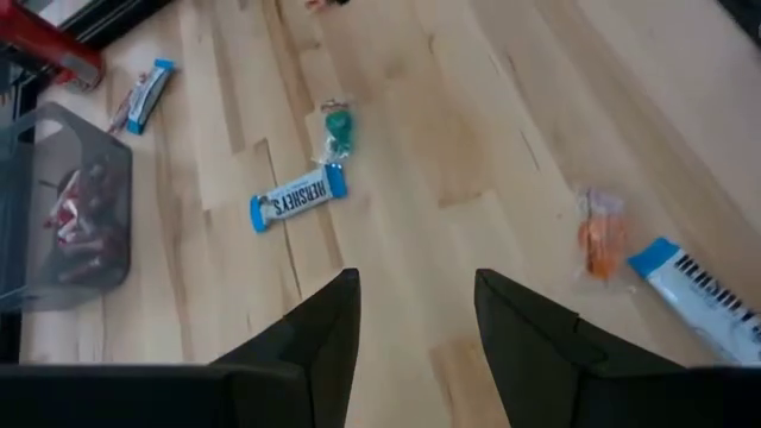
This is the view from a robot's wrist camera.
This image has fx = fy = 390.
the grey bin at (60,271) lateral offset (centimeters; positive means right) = -30.8
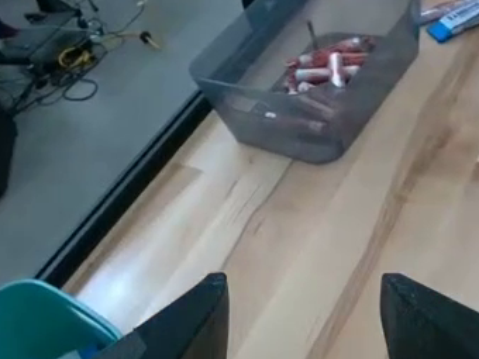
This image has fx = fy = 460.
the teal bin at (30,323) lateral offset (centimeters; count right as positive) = -16.9
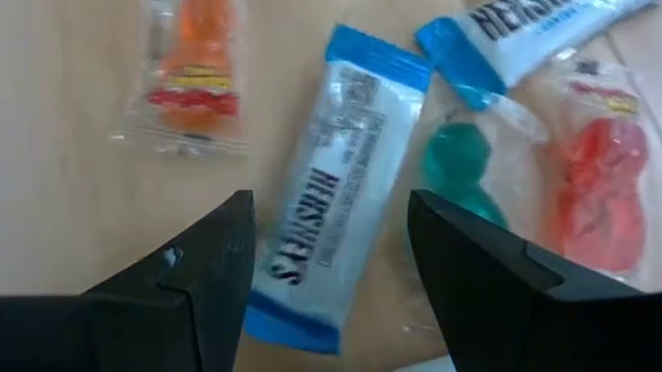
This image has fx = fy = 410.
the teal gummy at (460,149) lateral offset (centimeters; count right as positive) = 3.5
